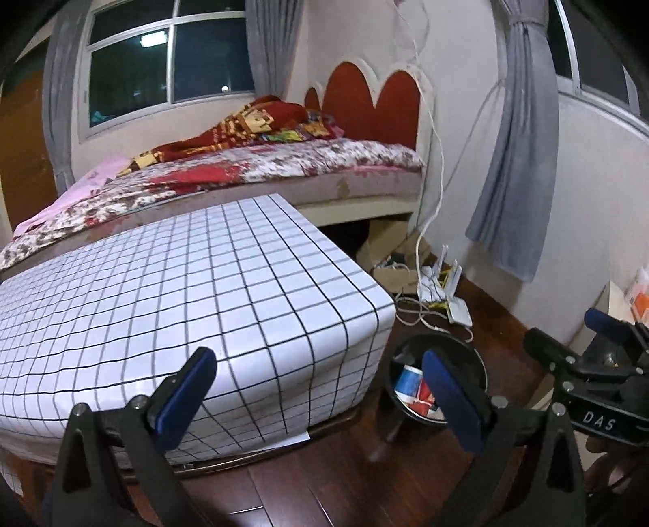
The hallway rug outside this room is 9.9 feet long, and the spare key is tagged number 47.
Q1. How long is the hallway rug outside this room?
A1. The hallway rug is 9.9 feet long.

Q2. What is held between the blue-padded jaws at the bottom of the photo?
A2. Nothing

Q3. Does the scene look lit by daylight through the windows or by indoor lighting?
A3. It looks lit by indoor lighting, since the windows are dark.

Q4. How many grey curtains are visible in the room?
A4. Three curtains

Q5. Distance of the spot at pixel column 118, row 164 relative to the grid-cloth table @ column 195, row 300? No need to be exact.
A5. 158 centimetres.

